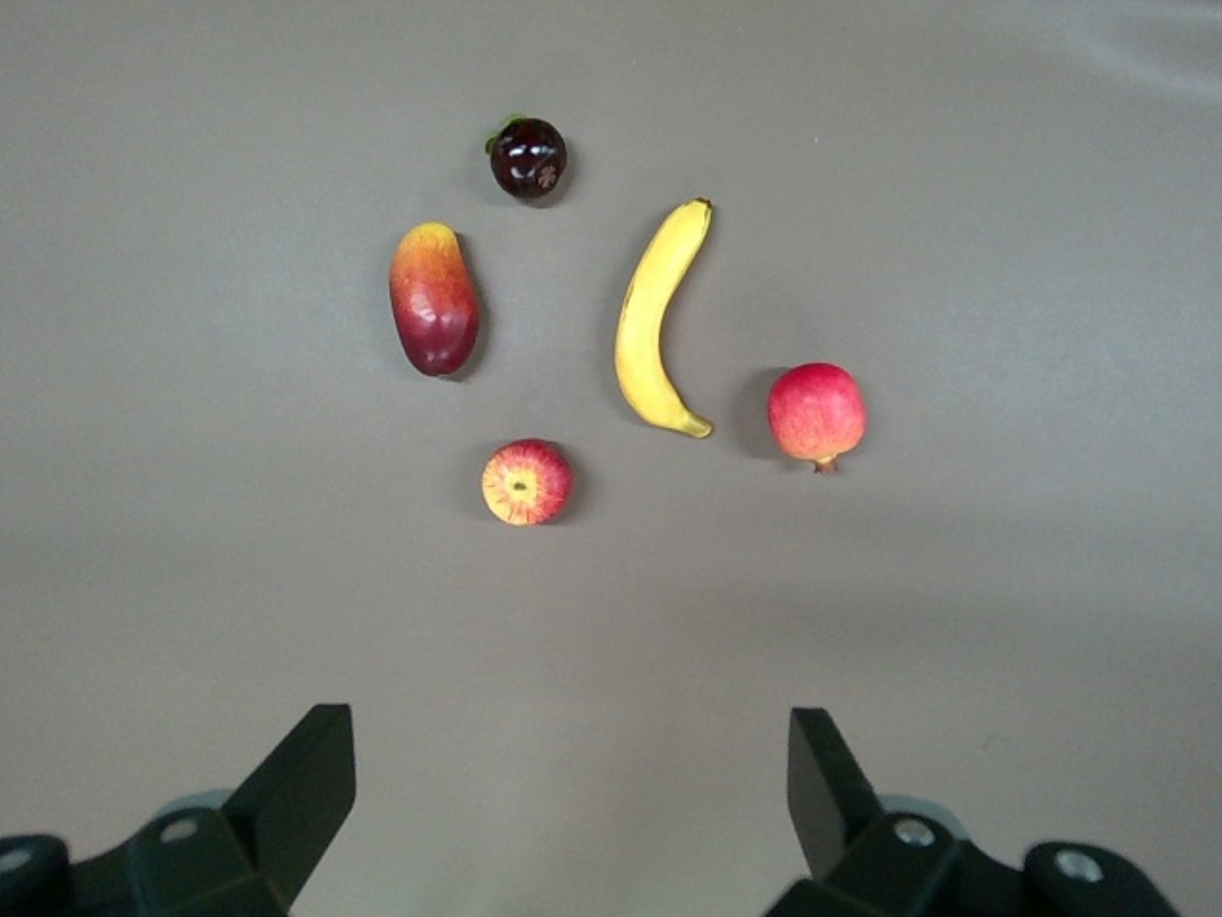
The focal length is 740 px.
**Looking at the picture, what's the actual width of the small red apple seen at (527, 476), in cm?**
around 7.1 cm

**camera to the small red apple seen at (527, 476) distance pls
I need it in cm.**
around 58.1 cm

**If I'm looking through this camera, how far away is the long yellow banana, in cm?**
around 59.9 cm

